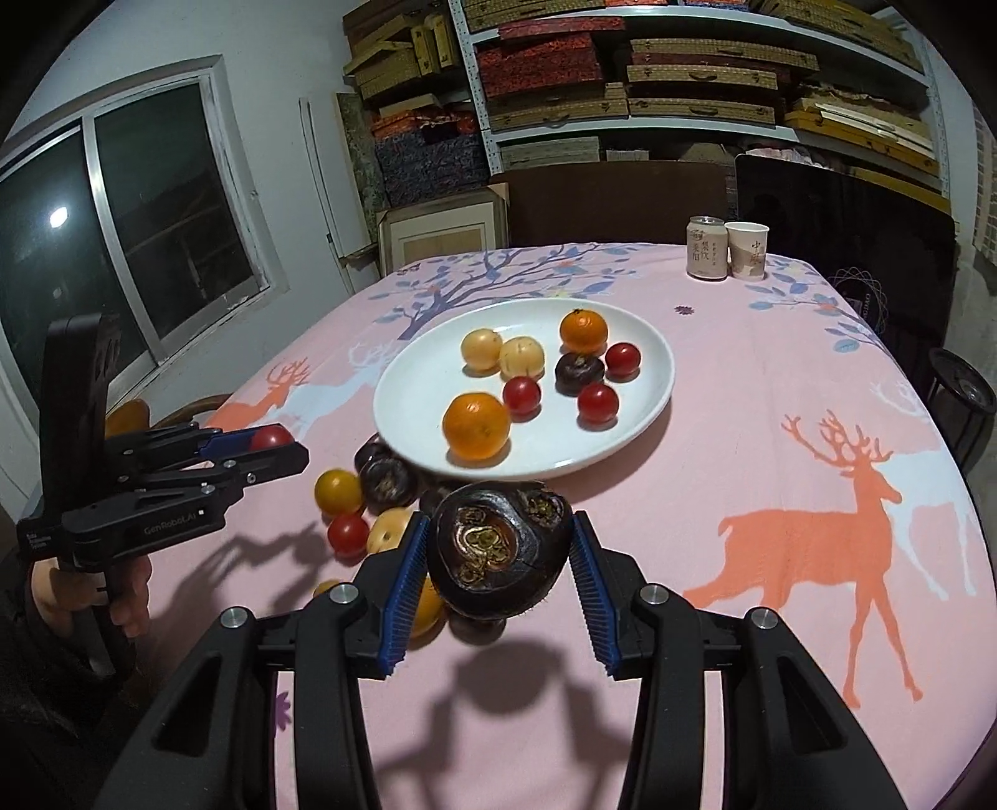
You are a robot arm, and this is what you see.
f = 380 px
[request] Rotate the picture 90 degrees clockwise: which edge, bottom or top, is the paper cup now closer to?
[reply] Bottom.
[request] Does the paper cup come before or after the image centre in a right-to-left scan?
[reply] Before.
[request] A laser rangefinder at the camera fires one pulse that strikes both the red tomato at <597, 400> and the paper cup. Does the reflection off the red tomato at <597, 400> come back later?
[reply] No.
[request] Suppose scene points in front of the lens get negative z values. Which object's z is the minimum of the two, the paper cup or the red tomato at <597, 400>?
[reply] The paper cup.
